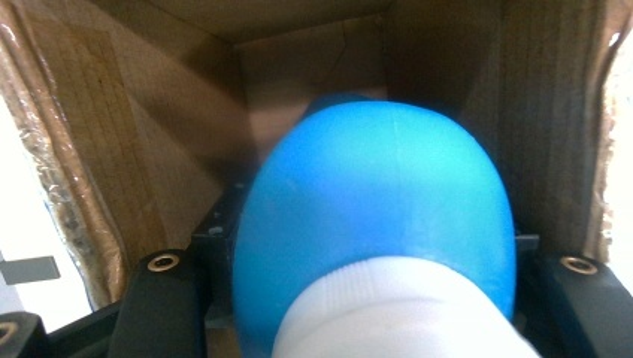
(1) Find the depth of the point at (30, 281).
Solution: 0.269m.
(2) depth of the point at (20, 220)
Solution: 0.255m.
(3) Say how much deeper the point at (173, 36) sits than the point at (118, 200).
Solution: 0.040m.
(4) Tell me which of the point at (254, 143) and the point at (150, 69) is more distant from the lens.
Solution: The point at (254, 143).
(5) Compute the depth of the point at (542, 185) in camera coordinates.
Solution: 0.075m.
